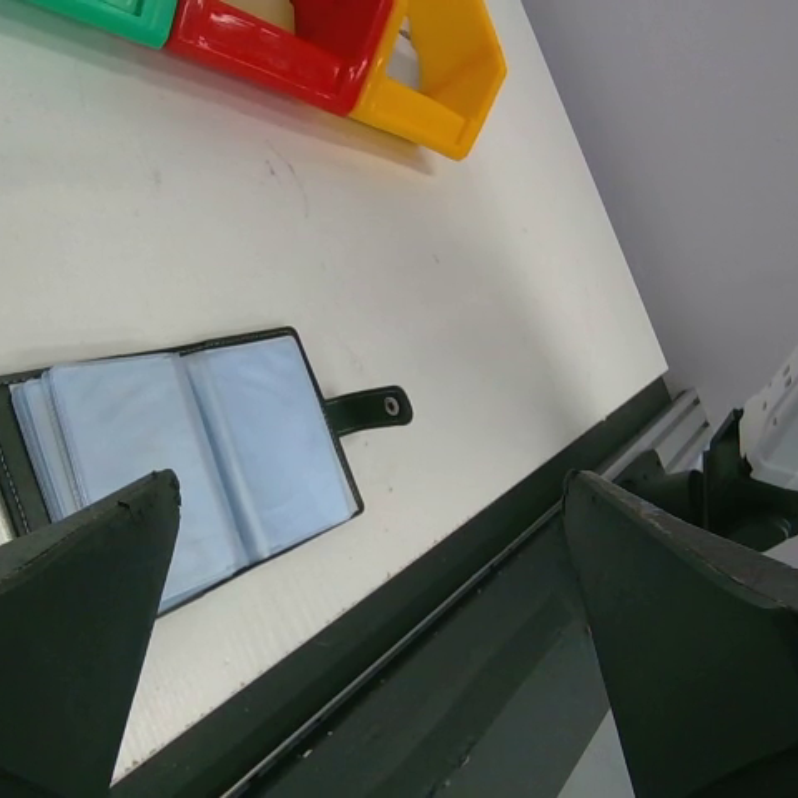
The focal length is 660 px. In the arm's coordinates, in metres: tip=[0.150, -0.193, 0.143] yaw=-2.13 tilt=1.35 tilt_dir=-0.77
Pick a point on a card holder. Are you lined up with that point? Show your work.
Card holder: at (251, 423)
Where the gripper would land if lowered straight down: (113, 556)
Offset right in the image ≈ 0.051 m
Offset up in the image ≈ 0.065 m
Image right, in the arm's axes = (cos(yaw), sin(yaw)) = (cos(-2.13), sin(-2.13)) = (-0.531, -0.848)
Image up, in the arm's axes = (-sin(yaw), cos(yaw)) = (0.848, -0.531)
Move = offset right * image right + offset up * image up = 0.051 * (-0.531, -0.848) + 0.065 * (0.848, -0.531) = (0.028, -0.078) m
New position = tip + move = (0.150, -0.193) + (0.028, -0.078) = (0.178, -0.271) m
Length of the move = sqrt(0.028^2 + (-0.078)^2) = 0.083 m
Lined up (within 0.02 m)? 0.083 >= 0.02, so no
